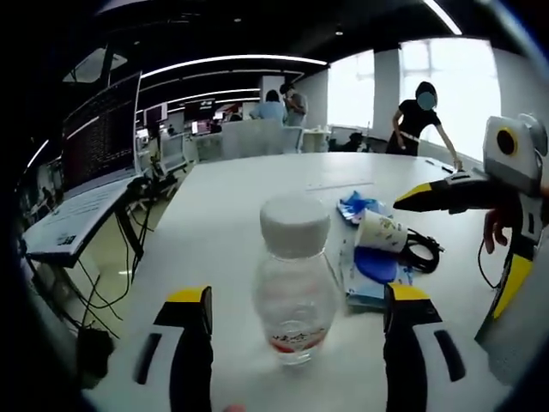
Report the point-to-point distance between the paper cup at (x=382, y=232) and the blue packet at (x=373, y=275). Report lengths in millimetres. Tell me briefly. About 68 mm.
the depth at the blue packet at (x=373, y=275) (millimetres)? Tell me briefly. Depth: 245 mm.
Let me know how far beyond the paper cup at (x=382, y=232) the crumpled blue wrapper at (x=356, y=206) sits along the viewing direction. Report lengths in millimetres. Tell me briefly. 146 mm.
What distance separates the white table at (x=232, y=206) from the camera (millimetres)? Tell me briefly. Maybe 469 mm.
Please identify which of pixel (x=322, y=84) and pixel (x=378, y=93) is nearest the camera. Answer in a sentence. That would be pixel (x=378, y=93).
Tell me: pixel (x=260, y=76) or pixel (x=364, y=76), which is nearer the camera? Answer in a sentence. Pretty sure it's pixel (x=364, y=76).
At what distance from the camera does pixel (x=236, y=277) appear (millimetres)? Answer in a sentence. The camera is 258 mm from pixel (x=236, y=277).
Estimate the camera's range to pixel (x=298, y=264). Report lengths in millimetres. Tell me briefly. Depth: 80 mm.
